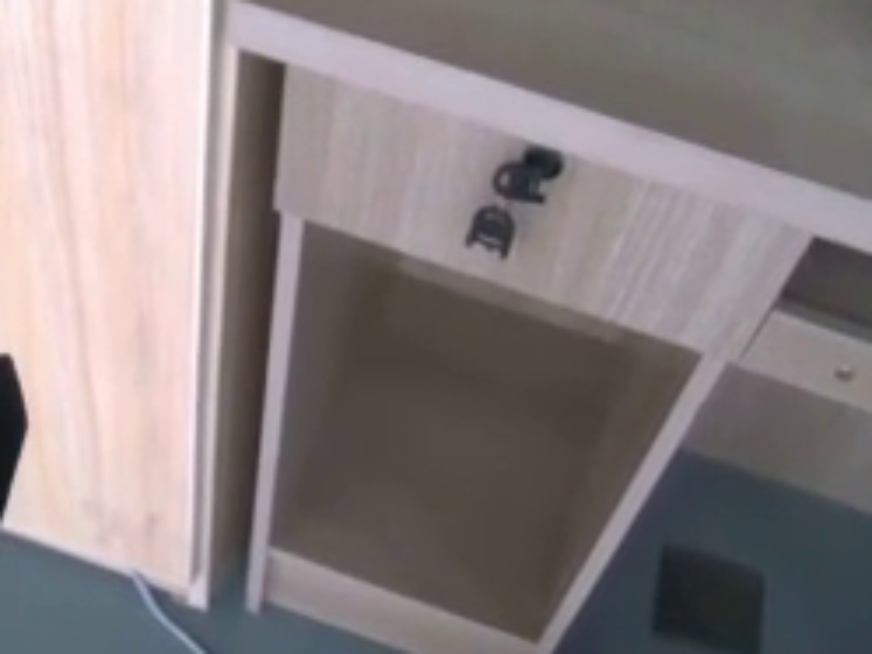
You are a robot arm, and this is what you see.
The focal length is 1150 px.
<question>If the keyed drawer at [618, 253] swapped spots with whatever lies at the centre of the frame, would the keyed drawer at [618, 253] head left or right?</question>
<answer>left</answer>
<question>A puck slides from the keyed drawer at [618, 253] horizontally toward the left border of the image. Will it go over the image's central vertical line?</question>
<answer>yes</answer>
